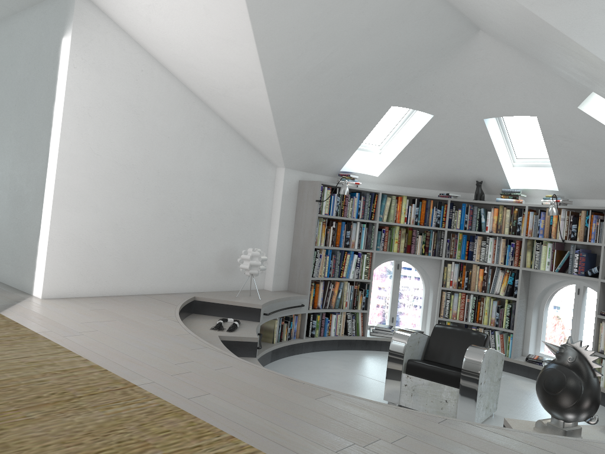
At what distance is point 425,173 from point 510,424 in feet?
13.8

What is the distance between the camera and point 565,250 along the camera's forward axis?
629 cm

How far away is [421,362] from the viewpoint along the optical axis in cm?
460

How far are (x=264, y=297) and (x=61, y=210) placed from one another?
226 cm

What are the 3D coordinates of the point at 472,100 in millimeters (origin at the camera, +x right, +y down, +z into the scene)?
(1866, -1209, 5732)

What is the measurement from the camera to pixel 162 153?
5.11m

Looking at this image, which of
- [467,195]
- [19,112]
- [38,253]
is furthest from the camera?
[467,195]

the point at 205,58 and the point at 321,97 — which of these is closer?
the point at 205,58

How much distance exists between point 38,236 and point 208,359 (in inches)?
90.4

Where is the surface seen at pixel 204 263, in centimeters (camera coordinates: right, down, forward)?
(-105, 56, 559)

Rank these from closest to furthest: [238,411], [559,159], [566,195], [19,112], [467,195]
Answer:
1. [238,411]
2. [19,112]
3. [559,159]
4. [566,195]
5. [467,195]

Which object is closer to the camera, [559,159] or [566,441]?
[566,441]

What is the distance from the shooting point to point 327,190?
634cm

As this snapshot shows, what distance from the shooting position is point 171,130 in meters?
5.17

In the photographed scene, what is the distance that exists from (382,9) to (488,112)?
2137 millimetres

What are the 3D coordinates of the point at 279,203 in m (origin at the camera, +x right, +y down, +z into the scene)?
(-0.28, -0.10, 6.26)

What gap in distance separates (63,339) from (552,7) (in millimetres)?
3406

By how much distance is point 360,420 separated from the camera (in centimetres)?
238

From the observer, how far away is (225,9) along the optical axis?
3.92 metres

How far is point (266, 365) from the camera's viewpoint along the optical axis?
5565 millimetres

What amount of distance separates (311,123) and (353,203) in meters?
1.47

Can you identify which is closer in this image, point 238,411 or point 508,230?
point 238,411

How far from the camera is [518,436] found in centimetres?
238
